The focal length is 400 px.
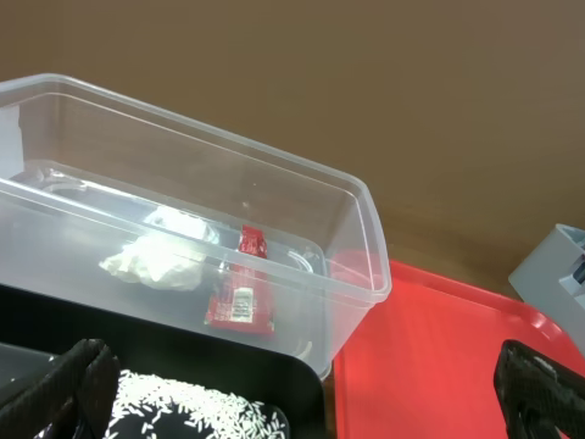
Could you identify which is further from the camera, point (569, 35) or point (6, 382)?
point (569, 35)

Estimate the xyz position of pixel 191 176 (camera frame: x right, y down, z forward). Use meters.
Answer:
(-0.100, -0.043, 0.402)

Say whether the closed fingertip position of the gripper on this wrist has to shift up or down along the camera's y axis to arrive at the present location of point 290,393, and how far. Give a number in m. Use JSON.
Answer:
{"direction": "down", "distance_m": 0.082}

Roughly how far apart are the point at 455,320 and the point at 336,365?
180mm

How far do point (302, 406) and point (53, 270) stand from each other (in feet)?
0.611

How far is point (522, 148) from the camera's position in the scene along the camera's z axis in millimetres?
603

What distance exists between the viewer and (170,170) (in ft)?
1.313

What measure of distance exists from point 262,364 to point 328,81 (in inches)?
16.30

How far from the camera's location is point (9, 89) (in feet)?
1.027

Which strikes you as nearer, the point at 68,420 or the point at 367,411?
the point at 68,420

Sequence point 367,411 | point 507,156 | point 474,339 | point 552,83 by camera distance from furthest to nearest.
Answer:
point 507,156, point 552,83, point 474,339, point 367,411

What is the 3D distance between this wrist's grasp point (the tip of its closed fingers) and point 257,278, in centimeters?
14.6

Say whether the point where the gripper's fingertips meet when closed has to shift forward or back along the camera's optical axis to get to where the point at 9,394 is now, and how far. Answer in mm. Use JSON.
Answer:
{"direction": "back", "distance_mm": 27}

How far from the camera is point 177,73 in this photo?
0.543 metres

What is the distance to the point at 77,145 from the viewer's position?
1.274 ft

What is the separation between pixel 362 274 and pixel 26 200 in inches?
8.48

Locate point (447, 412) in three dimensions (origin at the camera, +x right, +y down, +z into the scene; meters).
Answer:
(0.127, 0.157, 0.314)

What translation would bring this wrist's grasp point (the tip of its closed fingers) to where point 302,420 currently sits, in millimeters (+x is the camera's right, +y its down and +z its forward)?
(4, 96, 159)

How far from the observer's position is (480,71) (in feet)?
1.782

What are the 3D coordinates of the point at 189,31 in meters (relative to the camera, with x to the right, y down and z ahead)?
(-0.133, -0.244, 0.515)

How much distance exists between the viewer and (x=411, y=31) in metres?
0.516

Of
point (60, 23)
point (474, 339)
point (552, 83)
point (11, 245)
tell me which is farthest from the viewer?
point (552, 83)

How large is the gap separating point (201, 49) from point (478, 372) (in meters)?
0.501

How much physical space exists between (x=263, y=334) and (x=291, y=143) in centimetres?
37.9

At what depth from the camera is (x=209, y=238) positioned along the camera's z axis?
39.7cm

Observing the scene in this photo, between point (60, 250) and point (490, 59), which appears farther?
point (490, 59)

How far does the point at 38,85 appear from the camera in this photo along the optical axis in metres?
0.342
